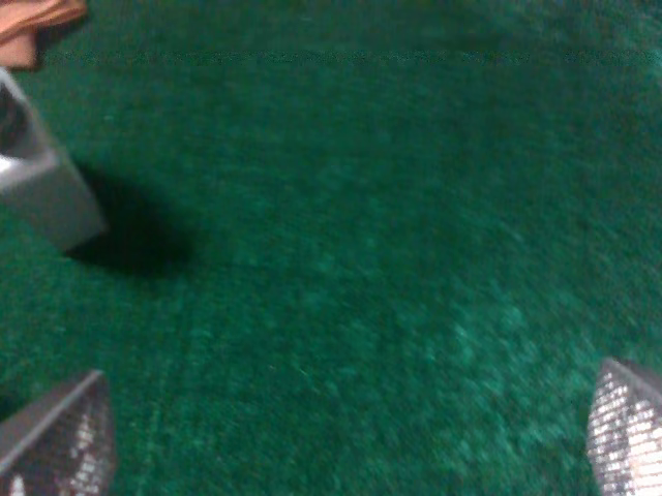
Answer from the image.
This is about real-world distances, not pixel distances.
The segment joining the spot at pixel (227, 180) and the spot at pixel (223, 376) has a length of 13 cm.
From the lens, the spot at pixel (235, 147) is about 43 cm away.
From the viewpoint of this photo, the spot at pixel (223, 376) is 37 cm away.
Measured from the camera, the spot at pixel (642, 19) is 49 cm away.
